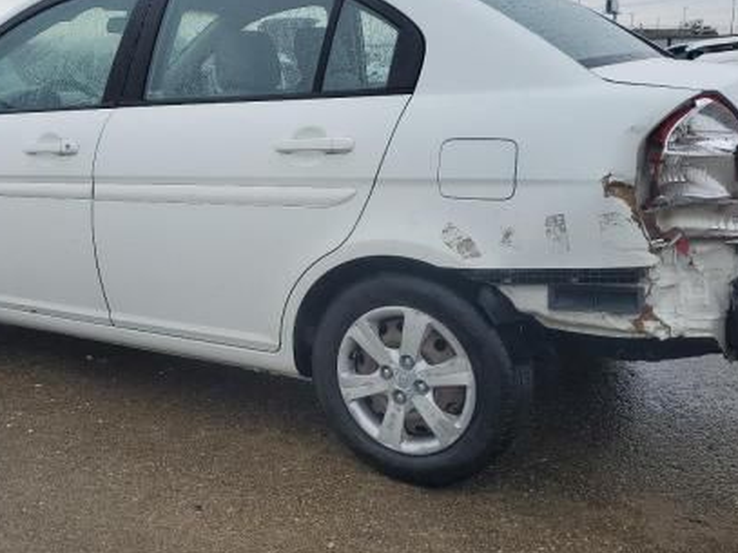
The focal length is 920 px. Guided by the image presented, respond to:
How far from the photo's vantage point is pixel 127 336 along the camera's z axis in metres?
3.48

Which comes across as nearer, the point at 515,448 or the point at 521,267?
the point at 521,267

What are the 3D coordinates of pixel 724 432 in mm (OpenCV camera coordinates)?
(1307, 572, 3480)

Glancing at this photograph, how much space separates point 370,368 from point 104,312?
1.13m

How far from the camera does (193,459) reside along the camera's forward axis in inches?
127

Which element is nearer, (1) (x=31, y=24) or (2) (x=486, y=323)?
(2) (x=486, y=323)

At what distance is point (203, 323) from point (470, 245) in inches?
42.6

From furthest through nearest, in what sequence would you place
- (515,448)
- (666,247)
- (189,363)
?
1. (189,363)
2. (515,448)
3. (666,247)

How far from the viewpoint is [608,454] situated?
329cm

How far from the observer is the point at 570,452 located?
3.29 meters

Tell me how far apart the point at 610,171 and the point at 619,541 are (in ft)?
3.53

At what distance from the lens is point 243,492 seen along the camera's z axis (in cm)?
300

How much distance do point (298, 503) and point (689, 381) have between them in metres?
1.91

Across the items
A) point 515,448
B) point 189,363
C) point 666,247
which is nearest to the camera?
point 666,247

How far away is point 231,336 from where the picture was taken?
10.6 feet

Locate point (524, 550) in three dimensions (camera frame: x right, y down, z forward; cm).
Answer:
(44, 78, 268)

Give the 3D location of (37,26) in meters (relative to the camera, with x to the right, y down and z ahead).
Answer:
(-1.36, -1.02, 3.66)

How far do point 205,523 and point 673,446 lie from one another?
1682 millimetres

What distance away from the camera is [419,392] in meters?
2.92

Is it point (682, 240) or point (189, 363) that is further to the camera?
point (189, 363)

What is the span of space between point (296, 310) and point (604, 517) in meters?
1.15

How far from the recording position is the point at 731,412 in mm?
3658

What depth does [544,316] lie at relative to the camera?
2715mm
